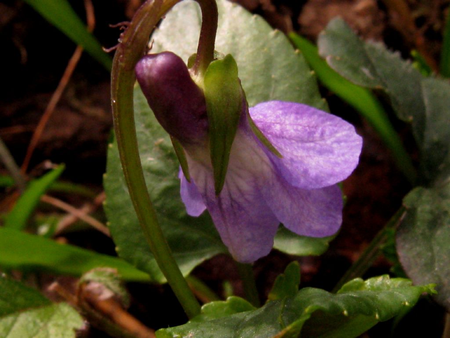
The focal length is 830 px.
<question>How long would the violet flower at (254, 163) be if I held it up to a ruler? In mm, please.</question>
<answer>18</answer>
<question>What depth would a depth sensor at the camera report for the violet flower at (254, 163)? In mm, please.</question>
<answer>60</answer>
<question>How far away from the viewer does the green sepal at (222, 112) sit? In mm, please.</question>
<answer>55</answer>
